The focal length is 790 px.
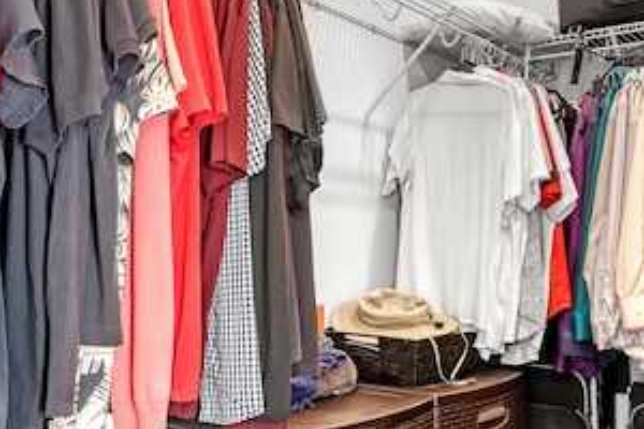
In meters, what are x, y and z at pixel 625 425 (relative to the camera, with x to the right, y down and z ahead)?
(1.01, 0.71, 2.67)

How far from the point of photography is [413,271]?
2.50 metres

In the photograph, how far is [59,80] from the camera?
1.08 m

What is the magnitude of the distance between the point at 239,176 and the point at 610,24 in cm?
171

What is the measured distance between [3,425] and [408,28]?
1987 mm

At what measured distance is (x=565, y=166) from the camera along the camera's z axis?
7.73ft

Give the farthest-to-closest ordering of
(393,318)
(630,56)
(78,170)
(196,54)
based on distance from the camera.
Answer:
(630,56), (393,318), (196,54), (78,170)

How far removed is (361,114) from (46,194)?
1540mm

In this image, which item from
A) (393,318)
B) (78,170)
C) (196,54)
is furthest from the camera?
(393,318)

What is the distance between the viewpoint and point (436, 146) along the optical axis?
251 centimetres

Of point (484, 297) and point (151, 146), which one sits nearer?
point (151, 146)

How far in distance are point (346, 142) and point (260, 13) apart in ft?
3.18

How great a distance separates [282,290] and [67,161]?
48cm

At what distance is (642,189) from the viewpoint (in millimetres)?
2301

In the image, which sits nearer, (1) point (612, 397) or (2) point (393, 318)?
(2) point (393, 318)

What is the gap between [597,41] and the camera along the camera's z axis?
2742 millimetres

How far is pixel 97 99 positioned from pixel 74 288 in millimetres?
264

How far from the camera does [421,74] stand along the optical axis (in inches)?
110

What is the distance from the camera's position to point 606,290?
232 cm

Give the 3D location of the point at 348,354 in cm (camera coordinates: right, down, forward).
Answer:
(7, 38, 214)

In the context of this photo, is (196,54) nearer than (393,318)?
Yes

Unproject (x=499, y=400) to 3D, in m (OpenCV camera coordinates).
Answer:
(0.48, 0.51, 2.16)

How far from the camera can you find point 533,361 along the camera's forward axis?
2419 mm
